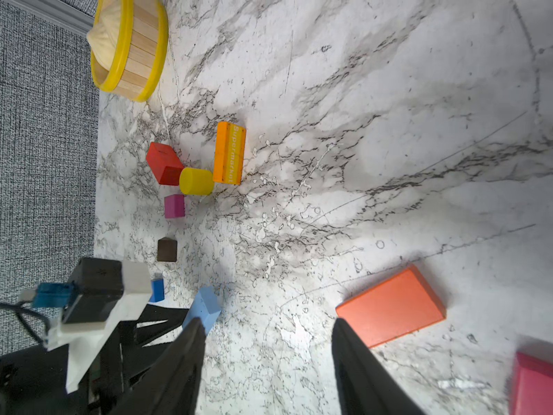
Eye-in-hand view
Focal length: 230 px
The side-to-side move that centers the gripper on the yellow cylinder at (196,179) is 8.1 cm to the left.
The separation between the fingertips and the blue brick at (205,309) measures 16.2 cm.
Relative to the gripper, the orange brick at (399,307) is on the right.
The approach depth from the fingertips to the yellow cylinder at (196,179) is about 18.8 cm.
